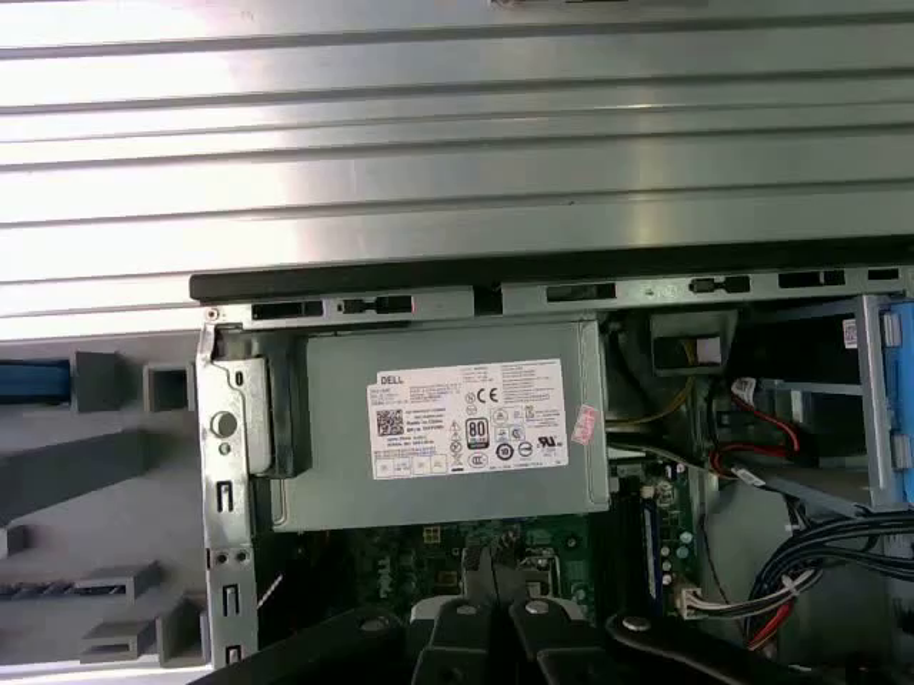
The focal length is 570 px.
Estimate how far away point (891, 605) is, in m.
0.379
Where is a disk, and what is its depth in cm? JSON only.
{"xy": [32, 380], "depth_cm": 30.3}
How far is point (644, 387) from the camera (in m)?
0.373
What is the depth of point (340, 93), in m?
0.383
